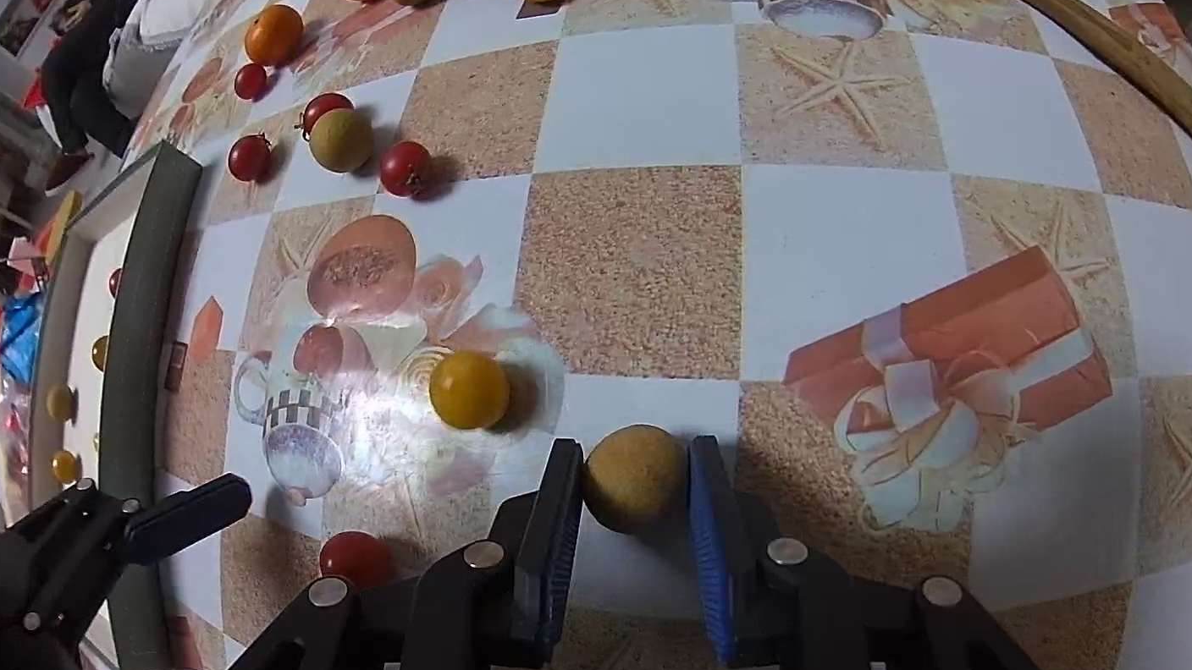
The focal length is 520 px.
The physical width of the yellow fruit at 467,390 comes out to 2.2 cm.
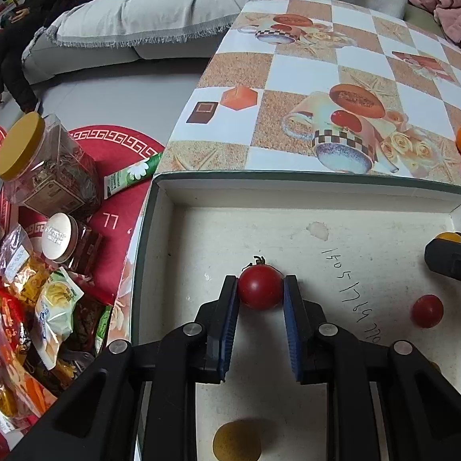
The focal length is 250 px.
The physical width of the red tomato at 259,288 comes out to 2.3 cm.
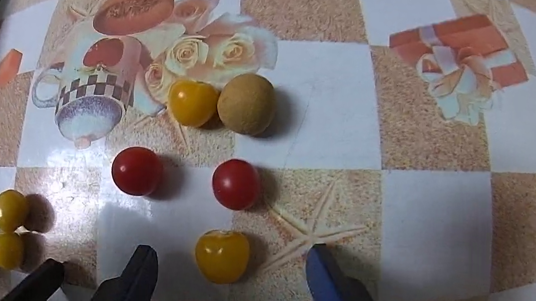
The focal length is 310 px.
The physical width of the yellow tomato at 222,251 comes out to 2.0 cm.
